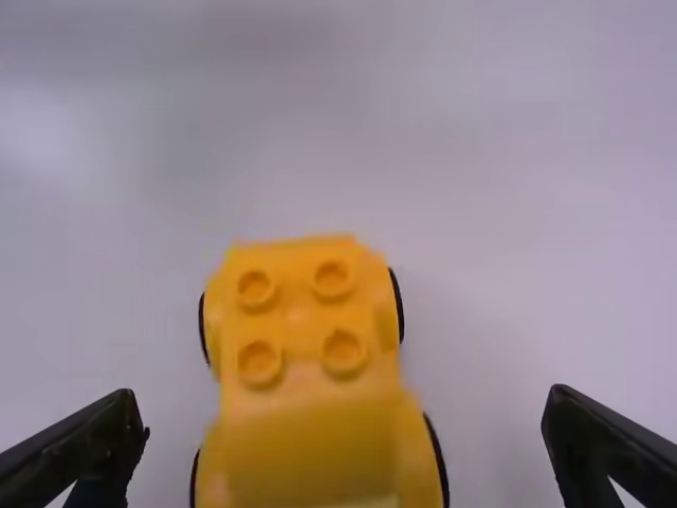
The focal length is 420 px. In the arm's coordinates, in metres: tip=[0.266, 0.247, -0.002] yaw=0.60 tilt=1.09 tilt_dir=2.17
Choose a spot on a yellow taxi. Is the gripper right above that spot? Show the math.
Yellow taxi: pixel (308, 329)
Going straight down, the gripper lands at: (342, 411)
Offset right in the image ~ -0.006 m
Offset up in the image ~ 0.010 m
Image right, in the arm's axes = (cos(yaw), sin(yaw)) = (cos(0.60), sin(0.60)) = (0.825, 0.565)
Image up, in the arm's axes = (-sin(yaw), cos(yaw)) = (-0.565, 0.825)
Move = offset right * image right + offset up * image up = -0.006 * (0.825, 0.565) + 0.010 * (-0.565, 0.825) = (-0.011, 0.005) m
New position = tip + move = (0.266, 0.247) + (-0.011, 0.005) = (0.255, 0.252) m
Distance to move = sqrt((-0.011)**2 + 0.005**2) = 0.012 m
Lined up (within 0.02 m)? 0.012 < 0.02, so yes
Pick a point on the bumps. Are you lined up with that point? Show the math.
Bumps: pixel (259, 363)
Going straight down, the gripper lands at: (342, 411)
Offset right in the image ~ -0.016 m
Offset up in the image ~ 0.004 m
Image right, in the arm's axes = (cos(yaw), sin(yaw)) = (cos(0.60), sin(0.60)) = (0.825, 0.565)
Image up, in the arm's axes = (-sin(yaw), cos(yaw)) = (-0.565, 0.825)
Move = offset right * image right + offset up * image up = -0.016 * (0.825, 0.565) + 0.004 * (-0.565, 0.825) = (-0.015, -0.006) m
New position = tip + move = (0.266, 0.247) + (-0.015, -0.006) = (0.251, 0.241) m
Distance to move = sqrt((-0.015)**2 + (-0.006)**2) = 0.016 m
Lined up (within 0.02 m)? 0.016 < 0.02, so yes
